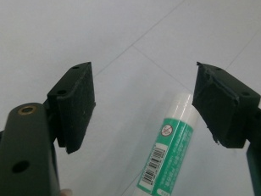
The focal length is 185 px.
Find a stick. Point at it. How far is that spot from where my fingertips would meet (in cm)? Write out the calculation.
Where the fingertips would meet: at (140, 86), depth ≈ 10.8 cm
Stick: at (169, 147), depth ≈ 13.5 cm
Forward = object depth − fingertip depth = 13.5 − 10.8 = 2.7 cm
Right of the fingertips ≈ 2.2 cm
Down from the fingertips ≈ 4.3 cm
Total distance = √(forward² + right² + down²) = √(2.7² + 2.2² + 4.3²) = 5.5 cm
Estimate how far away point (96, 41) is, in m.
0.202
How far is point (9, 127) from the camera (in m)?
0.066
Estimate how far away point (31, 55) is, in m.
0.193
